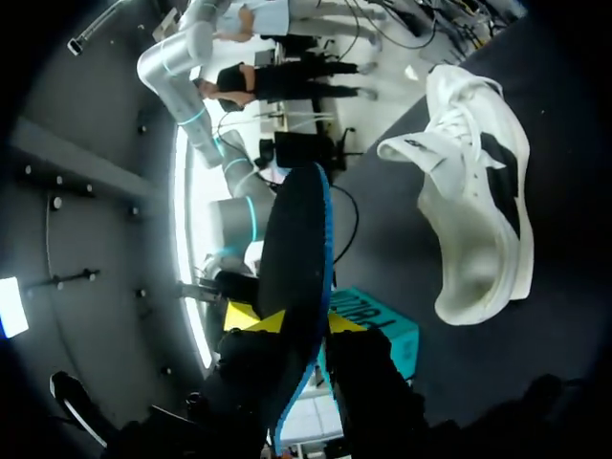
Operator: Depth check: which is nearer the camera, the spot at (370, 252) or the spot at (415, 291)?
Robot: the spot at (415, 291)
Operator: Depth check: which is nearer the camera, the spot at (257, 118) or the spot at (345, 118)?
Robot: the spot at (345, 118)
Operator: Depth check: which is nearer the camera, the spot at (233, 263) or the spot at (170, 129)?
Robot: the spot at (233, 263)
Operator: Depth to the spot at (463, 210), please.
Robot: Depth: 12.9 centimeters.
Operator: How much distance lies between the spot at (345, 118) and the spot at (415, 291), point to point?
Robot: roughly 252.6 centimeters
